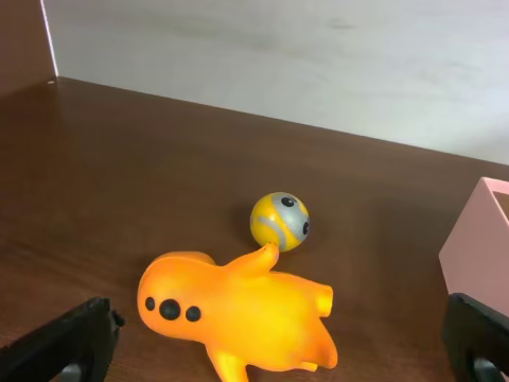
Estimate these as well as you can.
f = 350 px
Toward the ball, does the orange toy animal need to move up or down in the image?
Answer:
up
which way sideways does the orange toy animal need to go in the picture to line up with the gripper?
Answer:
right
Is the gripper's fingertip position past the ball after moving 0.33 m forward? True or false?
Answer:
True.
moving the gripper 0.15 m forward: do the fingertips end up short of the orange toy animal? True or false?
Answer:
False.
